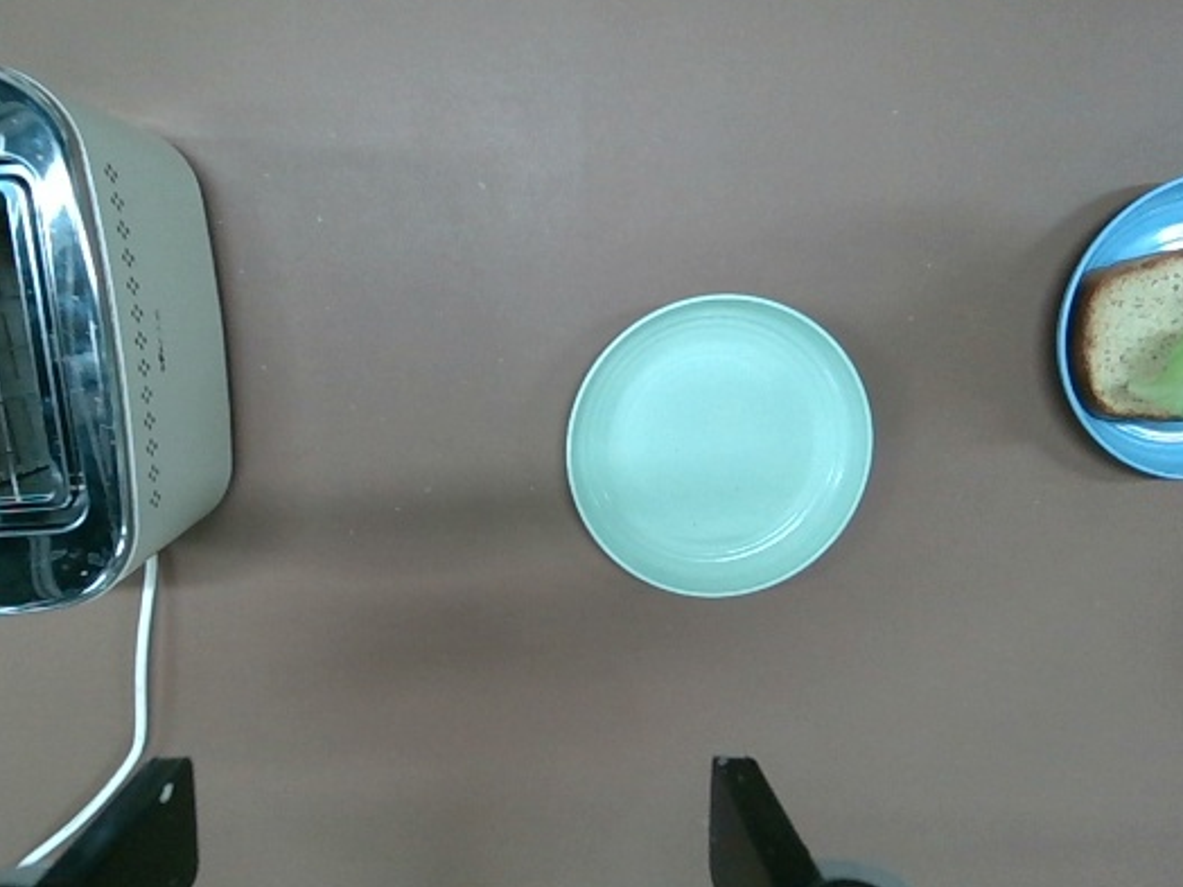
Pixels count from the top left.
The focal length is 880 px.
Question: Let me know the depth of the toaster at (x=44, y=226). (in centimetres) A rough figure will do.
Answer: Depth: 38 centimetres.

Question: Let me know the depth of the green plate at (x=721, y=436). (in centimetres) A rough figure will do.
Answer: Depth: 58 centimetres.

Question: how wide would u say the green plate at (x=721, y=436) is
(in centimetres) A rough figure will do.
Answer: I'd estimate 20 centimetres.

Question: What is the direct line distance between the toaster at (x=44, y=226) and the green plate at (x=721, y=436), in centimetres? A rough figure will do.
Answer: Straight line: 41 centimetres.

